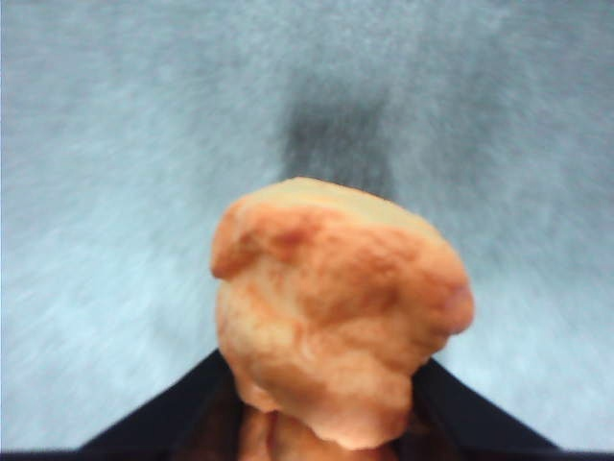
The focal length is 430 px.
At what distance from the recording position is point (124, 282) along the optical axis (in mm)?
148

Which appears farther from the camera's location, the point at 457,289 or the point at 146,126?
the point at 146,126

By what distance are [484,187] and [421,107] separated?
1.12 inches

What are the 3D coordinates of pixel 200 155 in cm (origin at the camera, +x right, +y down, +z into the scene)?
(-3.4, -2.2, 12.8)

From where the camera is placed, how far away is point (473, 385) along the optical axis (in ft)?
0.466

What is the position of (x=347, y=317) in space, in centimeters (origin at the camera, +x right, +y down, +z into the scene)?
(0.6, 1.6, 7.7)

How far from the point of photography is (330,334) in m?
0.077

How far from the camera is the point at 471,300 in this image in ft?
0.274

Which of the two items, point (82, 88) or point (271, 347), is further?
point (82, 88)

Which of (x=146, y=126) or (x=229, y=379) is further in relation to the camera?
(x=146, y=126)

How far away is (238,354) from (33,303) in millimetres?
117

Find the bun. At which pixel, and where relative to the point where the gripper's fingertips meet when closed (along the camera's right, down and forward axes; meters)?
(337, 317), offset (0.003, -0.014, -0.046)

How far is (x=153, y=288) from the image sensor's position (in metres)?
0.147

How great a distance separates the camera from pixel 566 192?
11.7 centimetres

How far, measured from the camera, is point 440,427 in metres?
0.072

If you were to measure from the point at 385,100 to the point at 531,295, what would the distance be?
2.83 inches

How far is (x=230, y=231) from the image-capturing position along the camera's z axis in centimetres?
8.4

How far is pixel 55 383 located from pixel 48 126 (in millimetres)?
101
